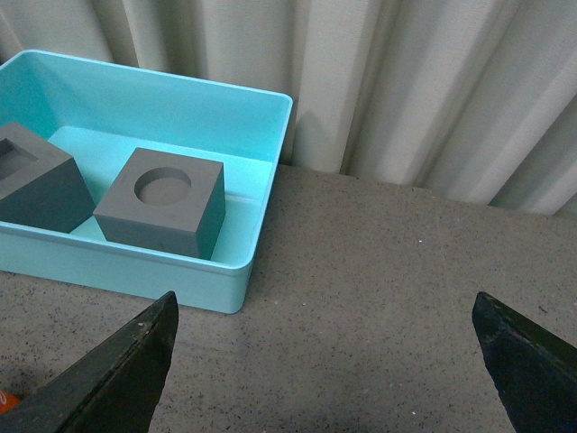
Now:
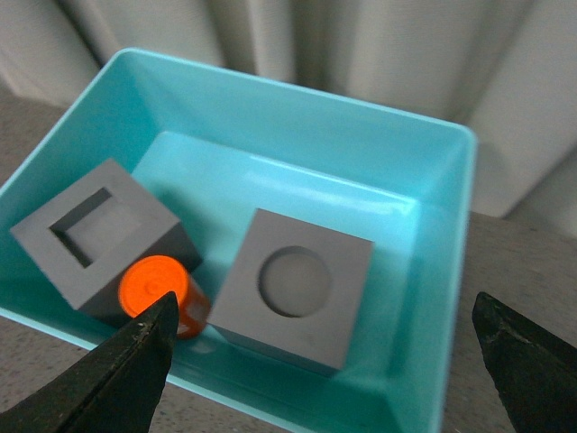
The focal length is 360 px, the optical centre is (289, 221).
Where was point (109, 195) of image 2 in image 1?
[11, 147]
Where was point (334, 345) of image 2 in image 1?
[191, 219]
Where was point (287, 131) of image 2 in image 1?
[165, 113]
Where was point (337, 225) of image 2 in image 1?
hidden
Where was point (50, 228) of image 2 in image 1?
out of view
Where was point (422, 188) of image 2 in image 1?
[272, 151]
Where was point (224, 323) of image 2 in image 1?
[104, 212]
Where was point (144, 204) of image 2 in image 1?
[42, 148]
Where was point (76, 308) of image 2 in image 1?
out of view
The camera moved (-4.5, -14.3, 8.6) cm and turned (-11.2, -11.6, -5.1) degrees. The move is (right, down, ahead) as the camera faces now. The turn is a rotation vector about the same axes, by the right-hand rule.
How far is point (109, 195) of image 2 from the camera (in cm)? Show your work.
In image 1: (11, 147)
Lens distortion: small
Without the rotation = (11, 147) rotated by (11.2, 11.6, 5.1) degrees = (110, 63)
Disparity in y = 63 - 195 = -132 px
Pixels from centre = 63 - 221 = -158 px
Depth = (focal length · move down - pixels from centre · move ahead) / disparity = (360 · (-14.3) - (-158) · 8.6) / (-132) = (-5148 - (-1358.8)) / (-132) = -3789.2 / (-132) = 28.7 cm
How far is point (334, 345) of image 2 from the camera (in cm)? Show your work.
In image 1: (191, 219)
Lens distortion: small
Without the rotation = (191, 219) rotated by (11.2, 11.6, 5.1) degrees = (269, 143)
Disparity in y = 143 - 345 = -202 px
Pixels from centre = 143 - 221 = -78 px
Depth = (focal length · move down - pixels from centre · move ahead) / disparity = (360 · (-14.3) - (-78) · 8.6) / (-202) = (-5148 - (-670.8)) / (-202) = -4477.2 / (-202) = 22.2 cm
